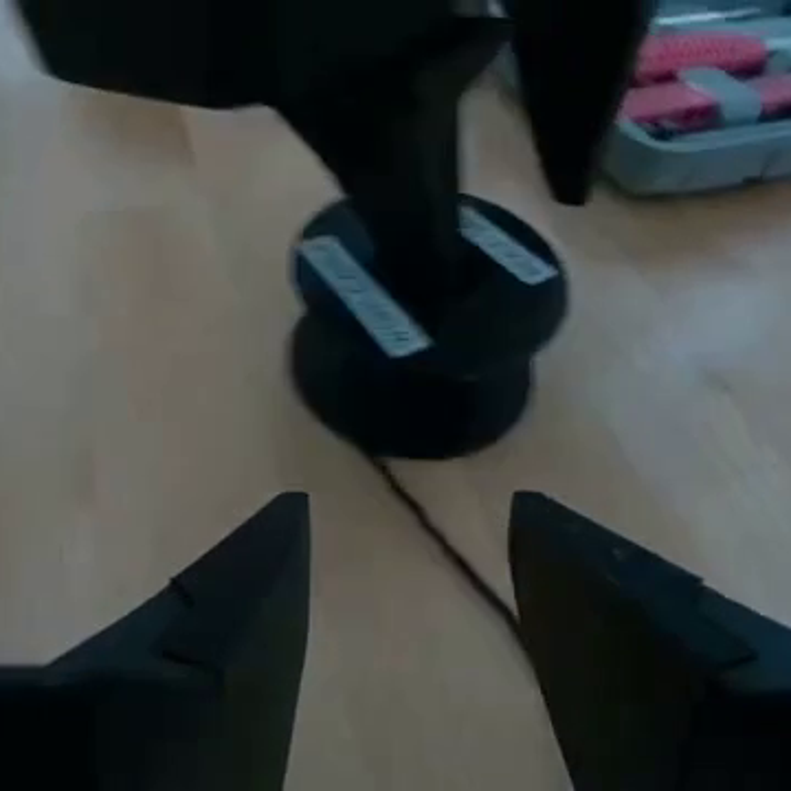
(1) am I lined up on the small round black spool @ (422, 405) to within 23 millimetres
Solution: Yes
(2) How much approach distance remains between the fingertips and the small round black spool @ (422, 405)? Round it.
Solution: 3 inches
